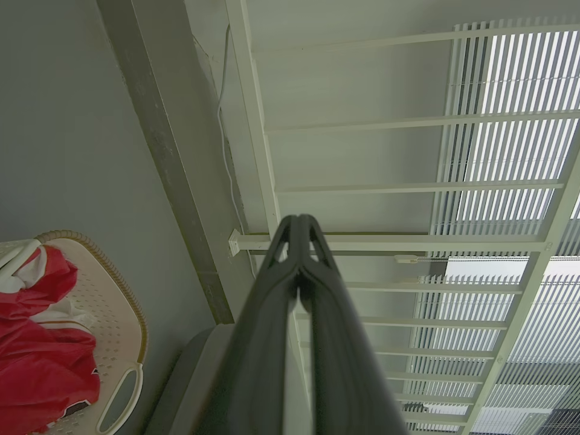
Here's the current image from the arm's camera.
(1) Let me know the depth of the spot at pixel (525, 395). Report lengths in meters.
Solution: 1.372 meters
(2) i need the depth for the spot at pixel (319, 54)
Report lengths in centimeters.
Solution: 81.9 centimeters
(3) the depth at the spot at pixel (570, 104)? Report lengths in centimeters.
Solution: 70.7 centimeters
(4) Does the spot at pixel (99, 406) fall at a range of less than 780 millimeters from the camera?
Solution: yes
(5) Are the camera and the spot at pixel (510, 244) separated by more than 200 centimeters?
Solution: no
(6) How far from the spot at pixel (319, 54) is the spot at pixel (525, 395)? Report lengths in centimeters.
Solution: 178.2 centimeters
